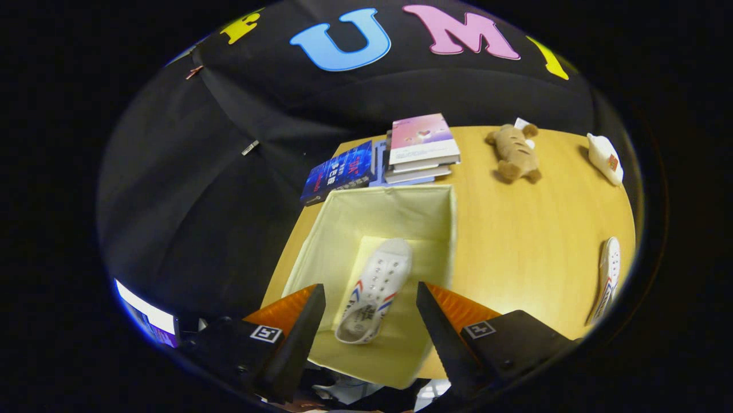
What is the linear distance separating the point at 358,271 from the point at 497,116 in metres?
0.77

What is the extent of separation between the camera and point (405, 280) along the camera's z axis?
320 millimetres

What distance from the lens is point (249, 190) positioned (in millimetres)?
787

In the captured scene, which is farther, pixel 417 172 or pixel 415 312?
pixel 417 172

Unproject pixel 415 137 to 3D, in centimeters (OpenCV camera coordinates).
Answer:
(11.5, -23.0, 44.7)

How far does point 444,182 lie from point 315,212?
39.3 centimetres

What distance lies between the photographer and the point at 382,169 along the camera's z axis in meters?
0.50

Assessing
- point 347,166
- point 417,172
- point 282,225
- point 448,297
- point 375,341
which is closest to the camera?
point 448,297

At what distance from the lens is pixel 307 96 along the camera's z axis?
0.61 m

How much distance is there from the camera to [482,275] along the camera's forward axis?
0.28m

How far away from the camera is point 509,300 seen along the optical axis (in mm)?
230

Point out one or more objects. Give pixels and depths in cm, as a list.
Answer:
- brown plush bear [515,154]: 33.0 cm
- dark blue book [339,172]: 56.1 cm
- cream fabric storage box [321,241]: 29.3 cm

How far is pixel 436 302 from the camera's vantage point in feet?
0.36

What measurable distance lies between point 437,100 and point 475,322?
0.73 meters

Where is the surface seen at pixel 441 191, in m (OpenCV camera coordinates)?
(0.089, -0.033, 0.228)

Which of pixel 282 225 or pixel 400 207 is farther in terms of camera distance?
pixel 282 225

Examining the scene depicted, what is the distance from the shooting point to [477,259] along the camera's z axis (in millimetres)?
307

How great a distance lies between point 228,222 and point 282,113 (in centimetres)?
63.9
